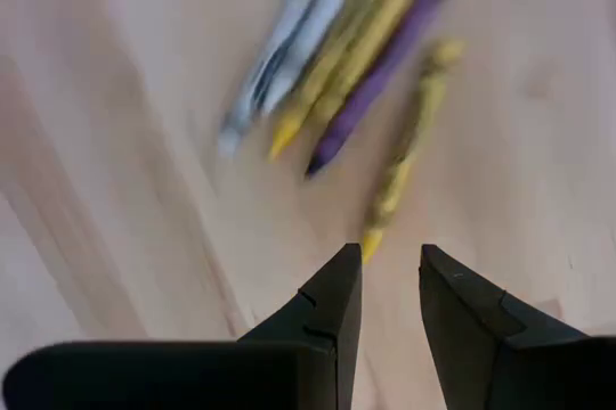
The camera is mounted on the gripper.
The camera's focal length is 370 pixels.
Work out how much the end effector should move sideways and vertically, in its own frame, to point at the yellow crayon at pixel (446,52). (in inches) Right 0.8 in and up 2.4 in.
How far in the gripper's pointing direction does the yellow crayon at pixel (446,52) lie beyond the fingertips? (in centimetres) 5.3 cm.
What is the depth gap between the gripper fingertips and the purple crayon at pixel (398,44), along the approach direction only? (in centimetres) 5.1 cm.
